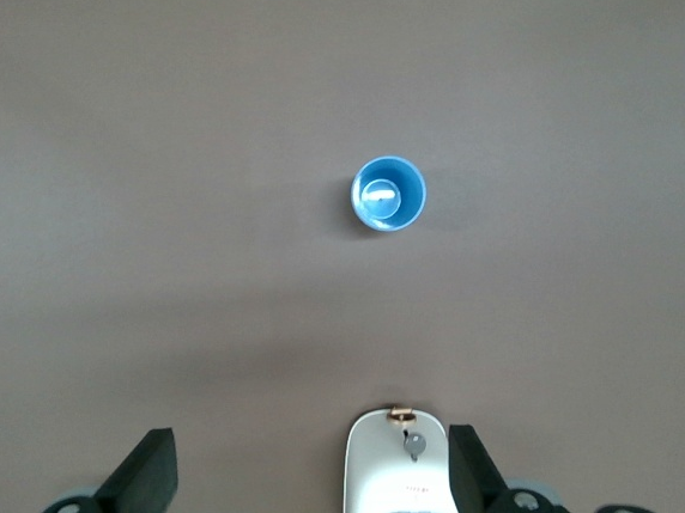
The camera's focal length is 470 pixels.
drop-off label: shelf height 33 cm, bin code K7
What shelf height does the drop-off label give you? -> The label gives a shelf height of 33 cm.
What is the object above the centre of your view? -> It is a small blue cup, seen from above.
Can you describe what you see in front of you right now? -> I see a plain grey-brown surface with a small blue cup on it, open end facing me. At the bottom edge there is a shiny white rounded object with a copper-coloured part and a small silver key-like piece at its top. Dark gripper fingers show at the lower left and lower right.
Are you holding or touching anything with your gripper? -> No, my gripper fingers are apart and I don't appear to be holding anything.
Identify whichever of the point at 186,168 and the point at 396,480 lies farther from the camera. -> The point at 186,168
